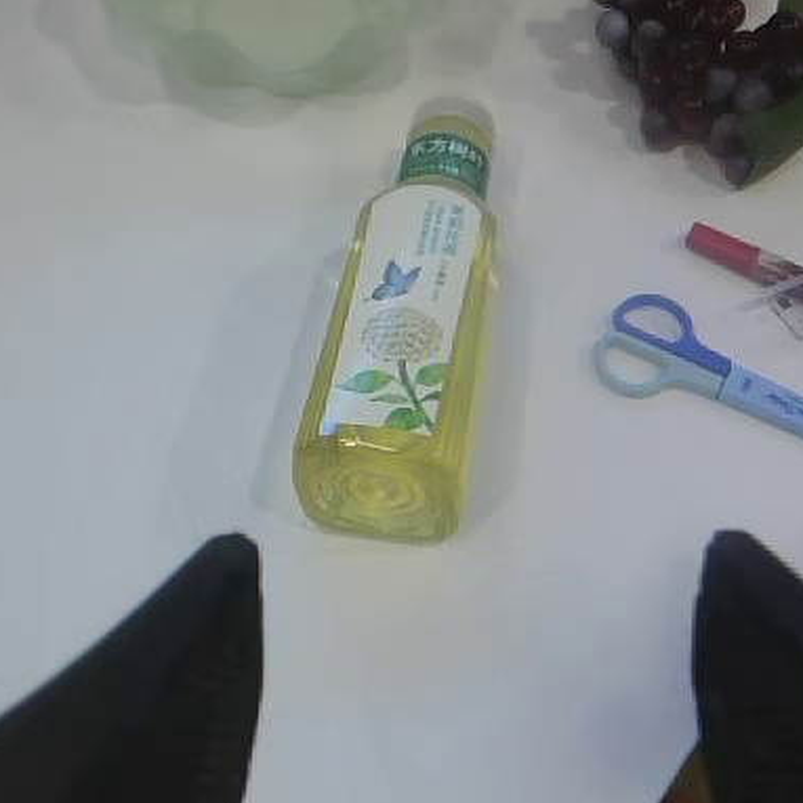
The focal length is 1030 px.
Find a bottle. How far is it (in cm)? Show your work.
Position in the image: (396, 396)
Edge pixels: (334, 306), (488, 329)
Size in the image = sqrt((488 - 334)^2 + (329 - 306)^2) = 156 px
True size ≈ 5.8 cm
Depth = focal length * true size / size in the image = 1030 * 5.8 / 156 = 38.3 cm
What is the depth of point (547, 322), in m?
0.455
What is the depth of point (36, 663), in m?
0.352
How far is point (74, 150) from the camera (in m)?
0.507
